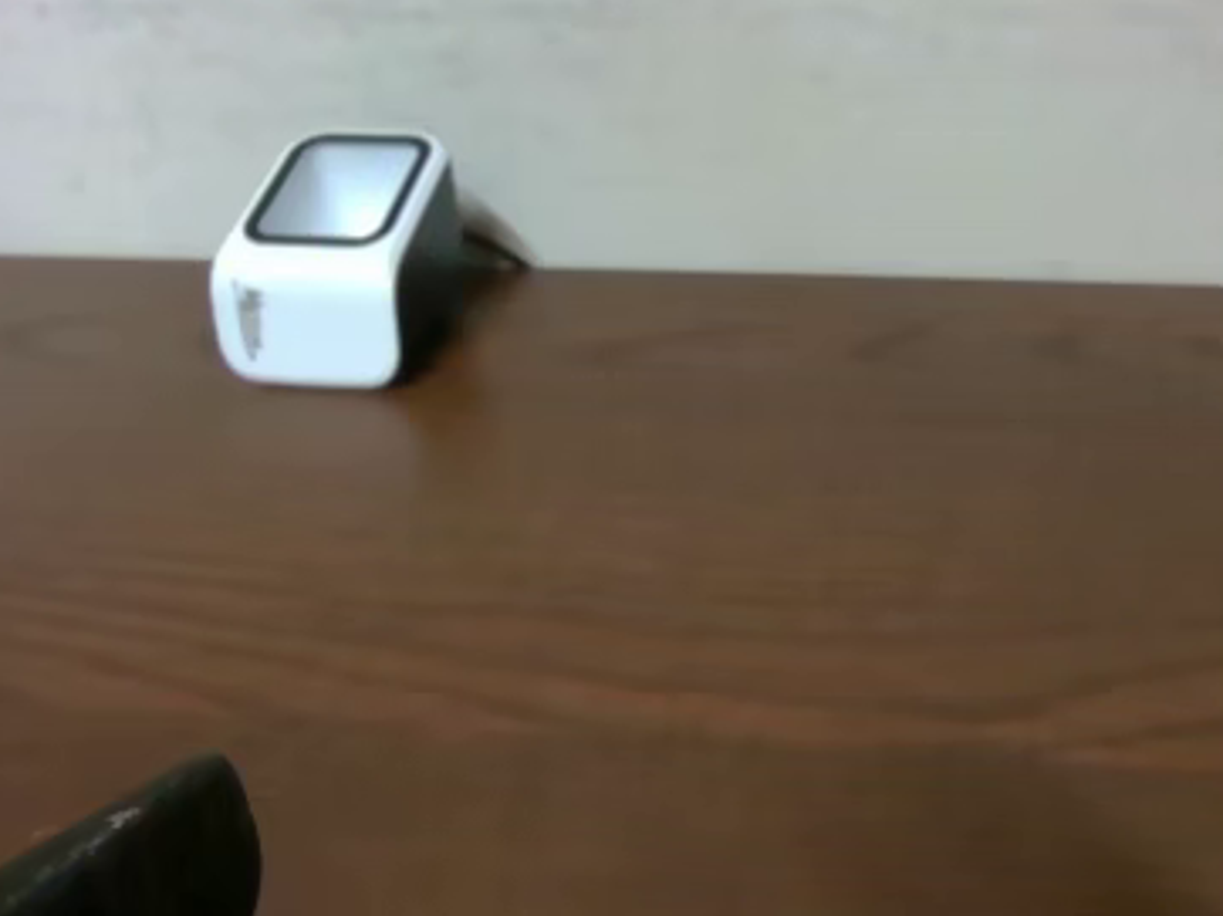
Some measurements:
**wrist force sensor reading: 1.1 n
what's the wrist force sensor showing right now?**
the wrist force sensor is reading 1.1 n.

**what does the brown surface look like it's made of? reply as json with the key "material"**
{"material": "wood"}

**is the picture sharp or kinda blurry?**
kinda blurry and soft

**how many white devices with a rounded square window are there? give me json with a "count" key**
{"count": 1}

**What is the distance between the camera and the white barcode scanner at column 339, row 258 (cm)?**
Approximately 48.4cm

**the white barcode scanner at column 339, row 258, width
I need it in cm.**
Approximately 11.5cm

